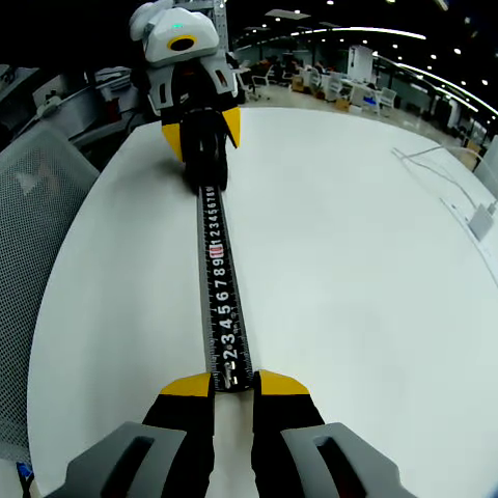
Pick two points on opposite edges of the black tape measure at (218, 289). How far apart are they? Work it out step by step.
Actual size: about 2.4 cm
Edge pixels: (203, 292), (236, 286)
Apparent size = sqrt((236 - 203)^2 + (292 - 286)^2) = 34 px
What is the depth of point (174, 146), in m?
0.227
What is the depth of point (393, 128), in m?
0.396
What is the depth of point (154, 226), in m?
0.199
